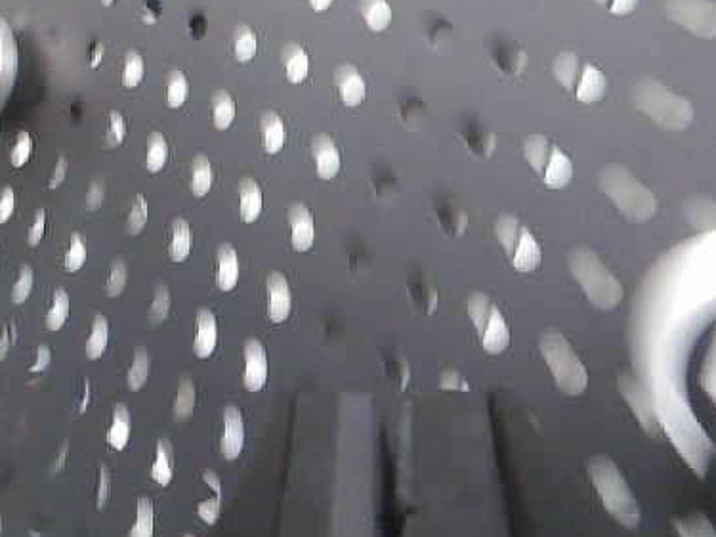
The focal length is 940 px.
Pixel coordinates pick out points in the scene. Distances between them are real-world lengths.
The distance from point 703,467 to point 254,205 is 108 mm.
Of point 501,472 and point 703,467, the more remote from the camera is point 703,467.
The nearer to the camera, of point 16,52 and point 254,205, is point 254,205.
